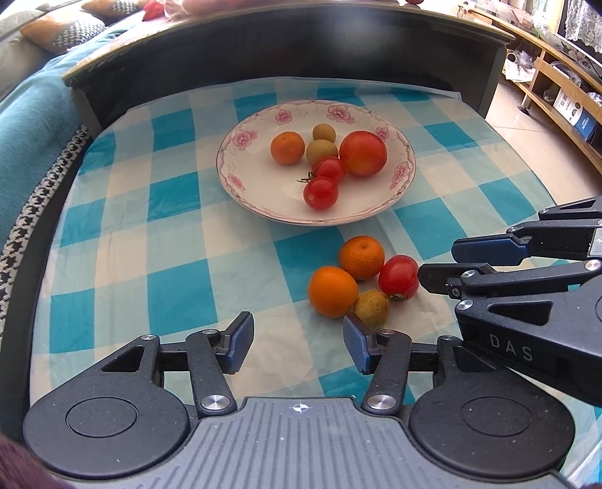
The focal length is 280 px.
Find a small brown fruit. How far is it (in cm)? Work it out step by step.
Position in the image: (372, 308)
Edge pixels: (357, 299), (388, 316)
Size in pixels = √((388 − 357)² + (316 − 299)²) = 35 px
Real size ≈ 2.4 cm
Distance = focal length × real size ÷ size in pixels = 280 × 2.4 ÷ 35 = 19.2 cm
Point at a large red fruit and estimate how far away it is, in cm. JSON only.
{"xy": [363, 153], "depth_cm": 23.4}
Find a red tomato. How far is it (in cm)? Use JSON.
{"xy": [398, 276], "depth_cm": 18.7}
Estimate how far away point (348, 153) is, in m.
0.239
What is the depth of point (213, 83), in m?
0.299
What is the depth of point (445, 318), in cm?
19.1
